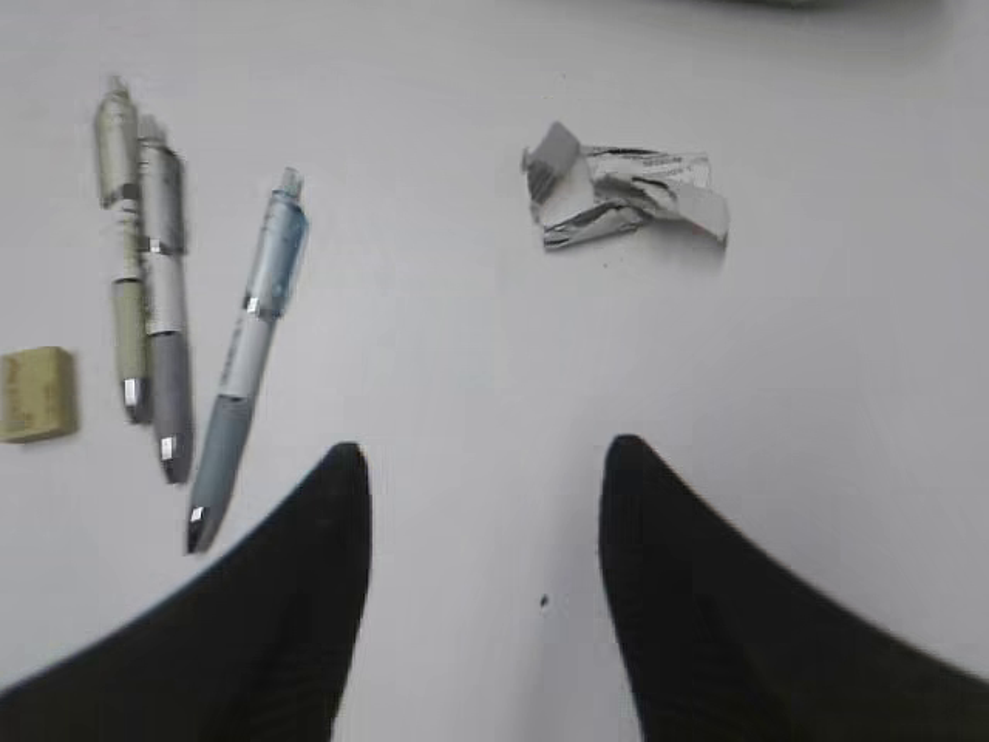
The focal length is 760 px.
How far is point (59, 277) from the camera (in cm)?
28.3
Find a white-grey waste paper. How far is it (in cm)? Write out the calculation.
Location: (589, 192)
Opposite edges: (528, 187), (710, 179)
Apparent size = √((710 − 528)² + (187 − 179)²) = 182 px
Actual size ≈ 7.2 cm
Distance from the camera = focal length × actual size / apparent size = 760 × 7.2 / 182 = 30.1 cm
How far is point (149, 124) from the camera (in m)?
0.296
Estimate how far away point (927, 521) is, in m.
0.264
